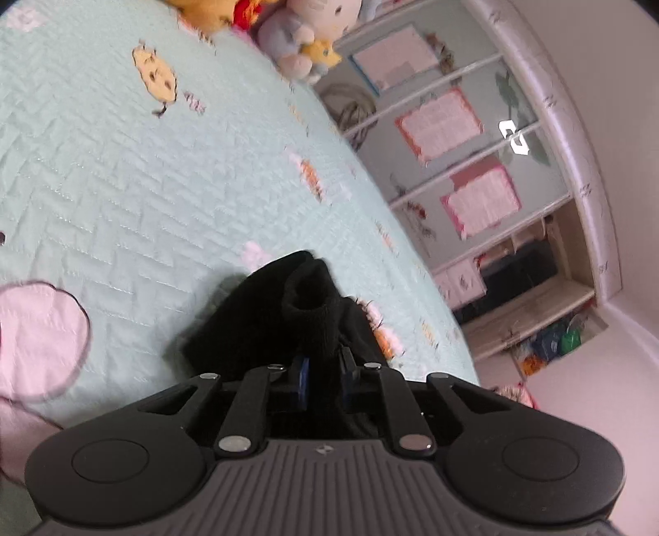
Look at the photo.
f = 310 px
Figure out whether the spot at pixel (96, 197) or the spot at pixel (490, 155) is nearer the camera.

the spot at pixel (96, 197)

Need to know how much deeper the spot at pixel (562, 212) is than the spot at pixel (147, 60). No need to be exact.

2.1 metres

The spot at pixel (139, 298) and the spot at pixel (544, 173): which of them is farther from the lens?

the spot at pixel (544, 173)

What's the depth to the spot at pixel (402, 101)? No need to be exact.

2.0 metres

